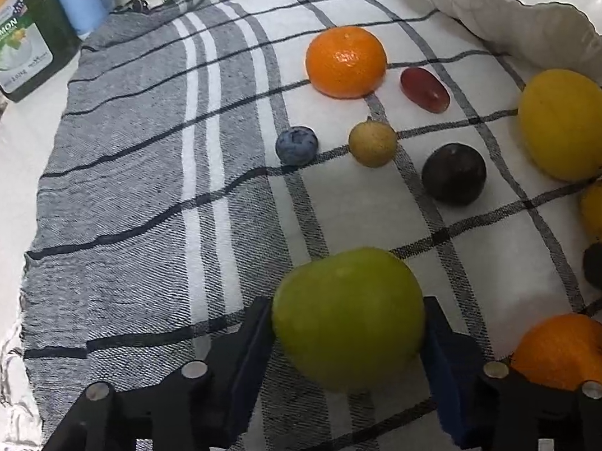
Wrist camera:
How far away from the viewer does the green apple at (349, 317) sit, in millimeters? 88
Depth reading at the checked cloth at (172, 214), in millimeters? 157
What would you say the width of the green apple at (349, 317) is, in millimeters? 43
